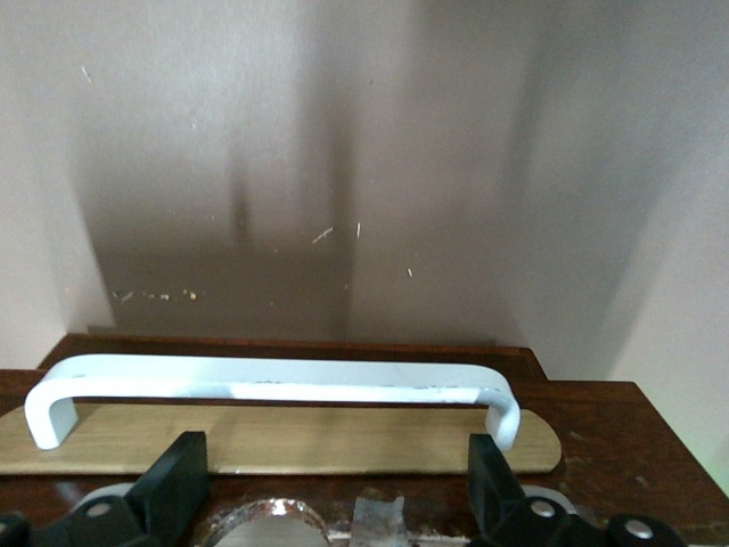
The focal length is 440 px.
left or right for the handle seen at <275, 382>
left
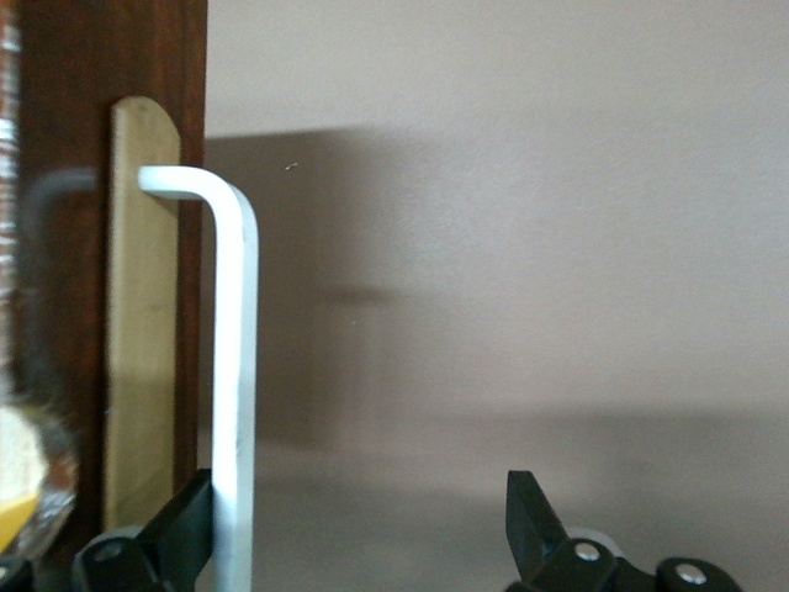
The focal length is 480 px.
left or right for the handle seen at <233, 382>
left
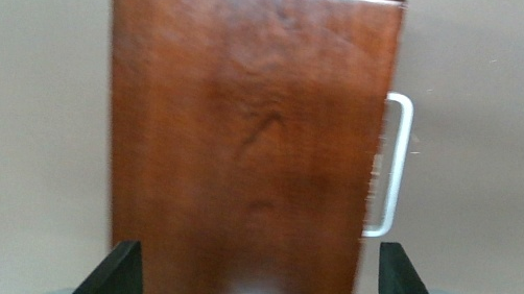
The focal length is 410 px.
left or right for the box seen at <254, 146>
left
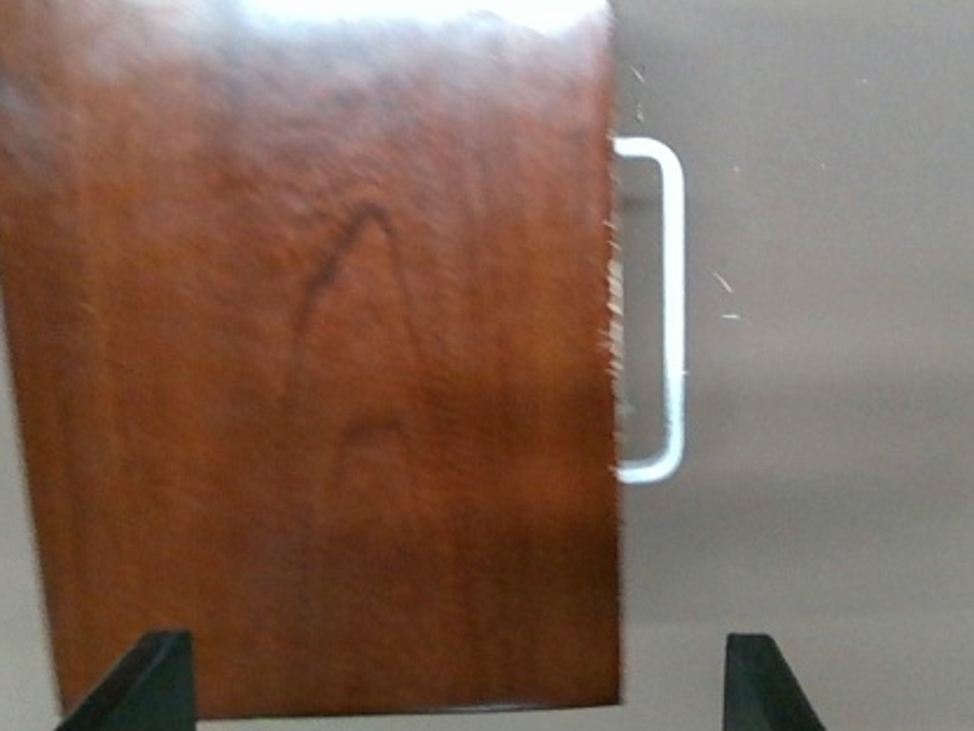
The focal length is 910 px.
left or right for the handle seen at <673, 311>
right
